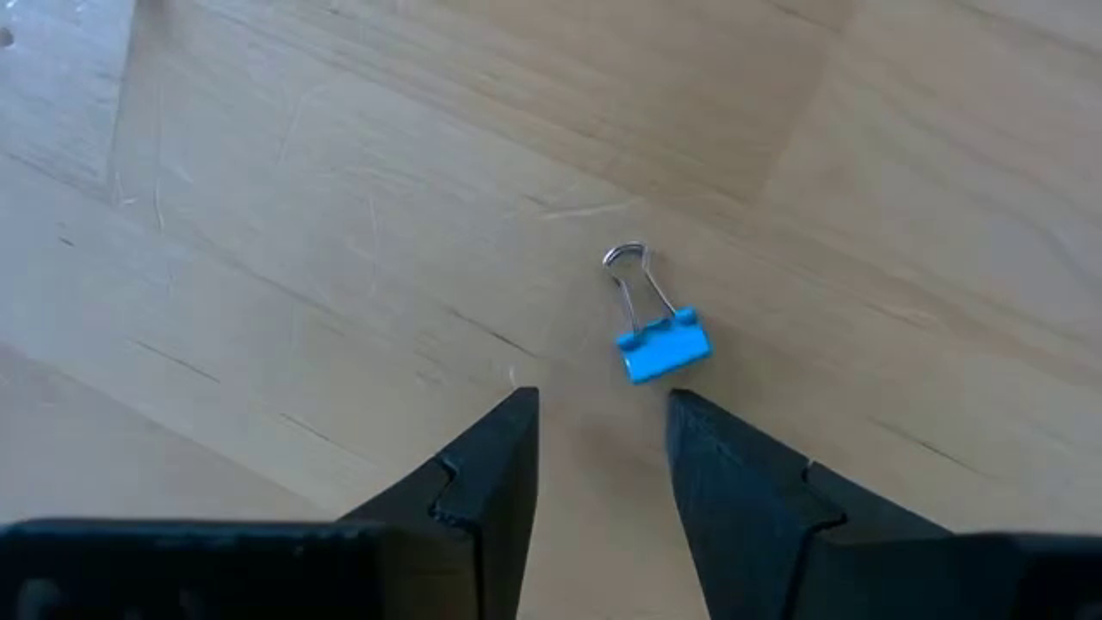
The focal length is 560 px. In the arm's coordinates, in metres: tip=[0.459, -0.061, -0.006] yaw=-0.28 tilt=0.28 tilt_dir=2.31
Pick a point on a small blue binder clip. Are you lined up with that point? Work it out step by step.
Small blue binder clip: pixel (660, 345)
Going straight down, the gripper lands at: (611, 405)
Gap right in the image ≈ 0.010 m
Gap up in the image ≈ 0.013 m
Image right, in the arm's axes = (cos(yaw), sin(yaw)) = (cos(-0.28), sin(-0.28)) = (0.961, -0.276)
Image up, in the arm's axes = (-sin(yaw), cos(yaw)) = (0.276, 0.961)
Move = gap right × image right + gap up × image up = 0.010 × (0.961, -0.276) + 0.013 × (0.276, 0.961) = (0.013, 0.010) m
Goal = tip + move = (0.459, -0.061) + (0.013, 0.010) = (0.472, -0.051) m
Distance to move = √(0.013² + 0.010²) = 0.016 m
Lined up (within 0.02 m)? 0.016 < 0.02, so yes
